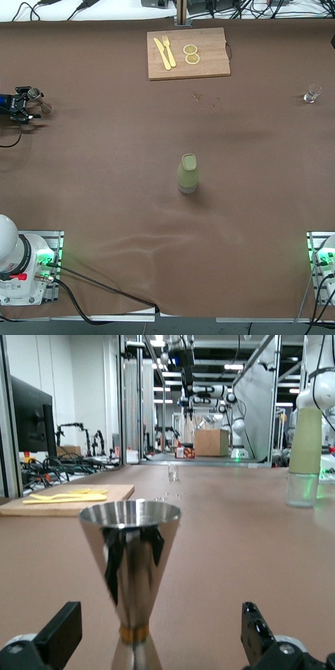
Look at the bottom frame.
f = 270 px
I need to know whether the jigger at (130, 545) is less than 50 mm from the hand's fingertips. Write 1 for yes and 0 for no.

0

